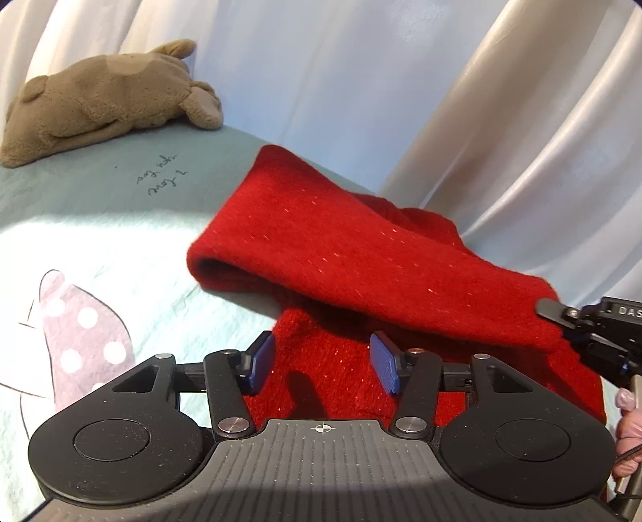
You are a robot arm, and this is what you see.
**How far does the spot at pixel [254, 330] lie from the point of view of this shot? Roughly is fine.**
196 millimeters

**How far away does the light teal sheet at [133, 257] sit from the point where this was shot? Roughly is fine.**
196 millimeters

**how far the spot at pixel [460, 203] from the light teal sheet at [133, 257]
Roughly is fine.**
425 millimeters

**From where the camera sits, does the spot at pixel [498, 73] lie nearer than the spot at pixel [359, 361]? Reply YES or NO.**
NO

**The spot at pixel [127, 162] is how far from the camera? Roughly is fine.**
270 millimeters

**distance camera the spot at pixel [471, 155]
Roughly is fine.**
359 millimeters

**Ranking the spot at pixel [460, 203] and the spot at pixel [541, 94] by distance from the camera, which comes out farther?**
the spot at pixel [460, 203]

